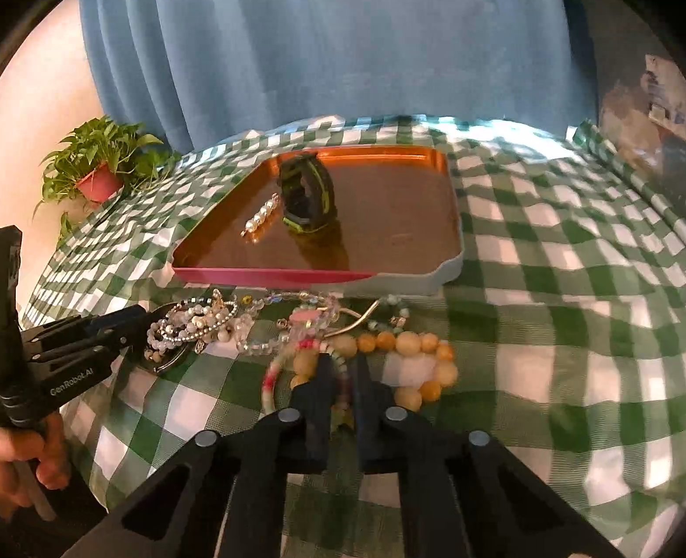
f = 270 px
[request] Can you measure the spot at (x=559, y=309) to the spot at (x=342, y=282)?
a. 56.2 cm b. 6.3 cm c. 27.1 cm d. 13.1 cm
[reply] d
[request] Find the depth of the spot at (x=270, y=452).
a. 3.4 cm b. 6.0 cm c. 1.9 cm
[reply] b
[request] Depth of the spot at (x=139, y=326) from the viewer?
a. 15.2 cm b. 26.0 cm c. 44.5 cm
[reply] a
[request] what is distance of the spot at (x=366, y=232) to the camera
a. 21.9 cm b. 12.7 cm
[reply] a
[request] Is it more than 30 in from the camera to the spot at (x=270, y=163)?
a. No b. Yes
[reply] a
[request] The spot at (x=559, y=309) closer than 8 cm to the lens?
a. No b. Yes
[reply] a
